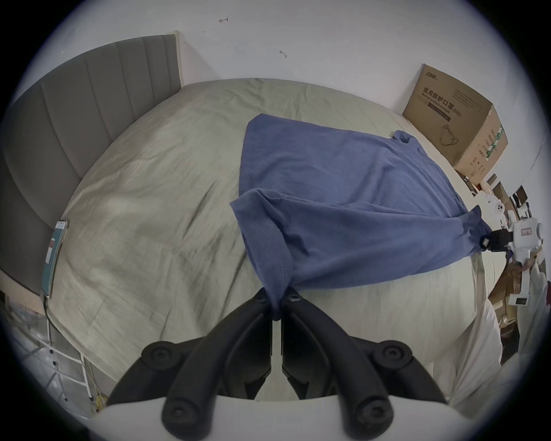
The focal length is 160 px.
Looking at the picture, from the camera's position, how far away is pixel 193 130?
30.0cm

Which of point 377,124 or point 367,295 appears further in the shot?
point 377,124

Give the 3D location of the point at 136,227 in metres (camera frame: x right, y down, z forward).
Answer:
(-0.184, 0.009, 0.165)

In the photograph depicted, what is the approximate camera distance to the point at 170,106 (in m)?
0.414

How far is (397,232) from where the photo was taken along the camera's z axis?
0.184m

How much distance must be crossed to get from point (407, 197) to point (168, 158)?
452mm

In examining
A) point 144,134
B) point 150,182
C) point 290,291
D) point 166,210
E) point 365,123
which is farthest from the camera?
point 365,123

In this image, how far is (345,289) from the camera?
16.1 cm

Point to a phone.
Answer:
(54, 256)

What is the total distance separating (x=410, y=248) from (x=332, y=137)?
10.74 inches

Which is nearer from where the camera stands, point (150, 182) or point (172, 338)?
point (172, 338)

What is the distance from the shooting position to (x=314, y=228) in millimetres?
181

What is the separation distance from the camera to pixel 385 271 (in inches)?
6.55

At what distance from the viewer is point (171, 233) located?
6.60 inches

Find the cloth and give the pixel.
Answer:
[342, 208]

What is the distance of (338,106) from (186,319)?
728mm

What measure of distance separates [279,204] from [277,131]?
8.27 inches

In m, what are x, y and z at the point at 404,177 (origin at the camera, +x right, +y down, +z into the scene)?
(0.282, -0.097, 0.278)

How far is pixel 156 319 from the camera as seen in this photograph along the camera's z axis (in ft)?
0.372
